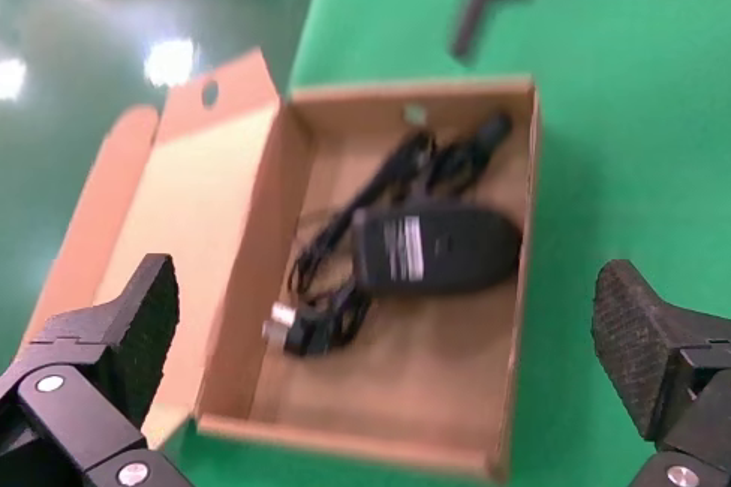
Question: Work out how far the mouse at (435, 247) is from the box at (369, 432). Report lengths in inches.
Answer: 4.6 in.

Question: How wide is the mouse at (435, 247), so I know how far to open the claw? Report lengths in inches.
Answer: 2.1 in.

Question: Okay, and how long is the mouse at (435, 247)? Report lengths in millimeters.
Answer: 97 mm.

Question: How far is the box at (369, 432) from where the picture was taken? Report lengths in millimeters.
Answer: 386 mm.

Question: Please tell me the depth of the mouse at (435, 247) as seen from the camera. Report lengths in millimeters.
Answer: 372 mm.

